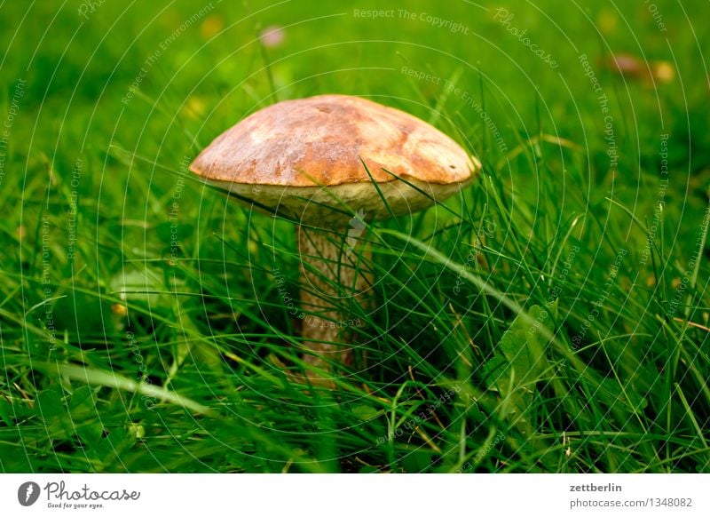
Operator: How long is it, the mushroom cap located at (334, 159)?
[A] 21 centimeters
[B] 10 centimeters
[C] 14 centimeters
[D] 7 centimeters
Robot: B
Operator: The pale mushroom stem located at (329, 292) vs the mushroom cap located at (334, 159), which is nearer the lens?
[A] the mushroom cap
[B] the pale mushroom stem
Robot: A
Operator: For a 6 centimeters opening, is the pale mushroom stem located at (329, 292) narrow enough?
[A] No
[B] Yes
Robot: B
